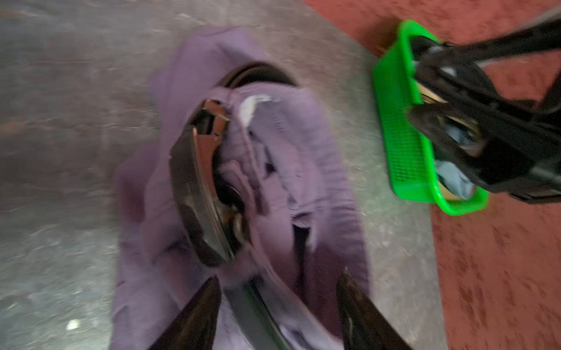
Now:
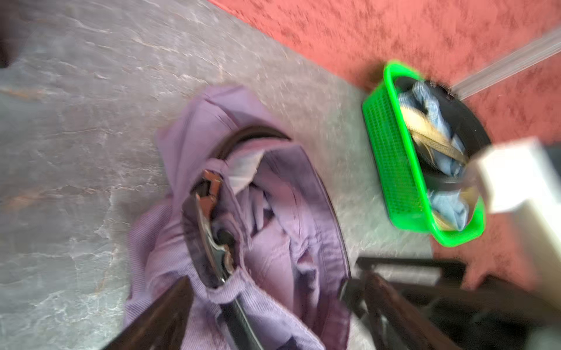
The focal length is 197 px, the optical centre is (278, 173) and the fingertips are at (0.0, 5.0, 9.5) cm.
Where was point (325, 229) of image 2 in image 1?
[338, 191]
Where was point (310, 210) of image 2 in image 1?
[319, 171]
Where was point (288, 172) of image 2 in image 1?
[293, 128]
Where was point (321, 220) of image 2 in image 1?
[332, 181]
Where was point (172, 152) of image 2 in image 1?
[167, 94]
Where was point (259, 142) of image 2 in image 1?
[264, 85]
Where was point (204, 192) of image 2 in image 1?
[205, 129]
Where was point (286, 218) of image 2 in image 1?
[288, 175]
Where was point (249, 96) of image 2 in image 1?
[251, 40]
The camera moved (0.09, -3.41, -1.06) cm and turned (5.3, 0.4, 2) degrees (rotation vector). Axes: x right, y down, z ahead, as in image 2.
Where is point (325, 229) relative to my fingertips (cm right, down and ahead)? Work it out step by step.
Match in image 1: (338, 191)
Lens distortion: small, but non-square pixels can throw off triangulation
Depth by eye ≈ 30.8 cm
Right of the camera ≈ 7.4 cm
Down from the camera ≈ 8.3 cm
From the fingertips = (right, down, depth) - fingertips = (7.4, 8.3, 30.8) - (0.0, 5.0, 9.5) = (7.4, 3.3, 21.3) cm
If I closed now, would that point be between the fingertips? no
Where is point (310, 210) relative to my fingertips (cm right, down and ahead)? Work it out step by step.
Match in image 1: (319, 171)
Lens distortion: small, but non-square pixels can throw off triangulation
Depth by eye ≈ 30.9 cm
Right of the camera ≈ 5.0 cm
Down from the camera ≈ 5.5 cm
From the fingertips = (right, down, depth) - fingertips = (5.0, 5.5, 30.9) - (0.0, 5.0, 9.5) = (5.0, 0.5, 21.4) cm
If I closed now, would that point be between the fingertips? no
